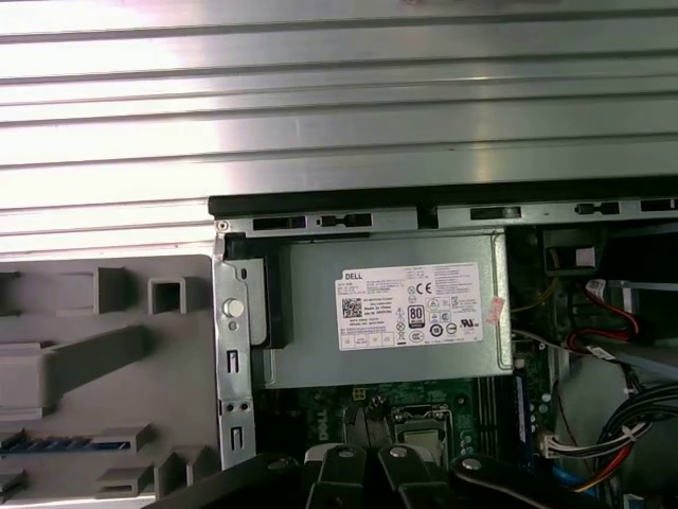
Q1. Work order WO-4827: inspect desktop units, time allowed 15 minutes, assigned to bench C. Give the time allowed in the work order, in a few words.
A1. 15 minutes

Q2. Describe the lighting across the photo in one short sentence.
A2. The light is uneven, with bright glare at the upper left and dark shadows inside the case.

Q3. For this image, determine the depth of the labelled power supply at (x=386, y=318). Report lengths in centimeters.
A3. 22.4 cm

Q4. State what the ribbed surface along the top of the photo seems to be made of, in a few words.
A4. Bare metal, probably aluminium

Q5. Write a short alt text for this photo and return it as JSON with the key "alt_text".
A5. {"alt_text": "Wrist-camera view of a gripper over an open desktop computer, beside a grey slotted holder on a ribbed metal surface."}

